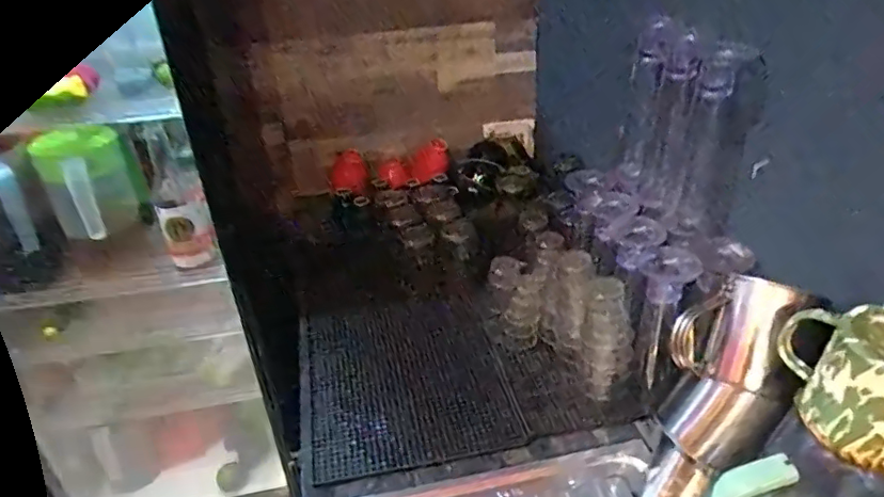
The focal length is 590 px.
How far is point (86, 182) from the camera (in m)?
0.89
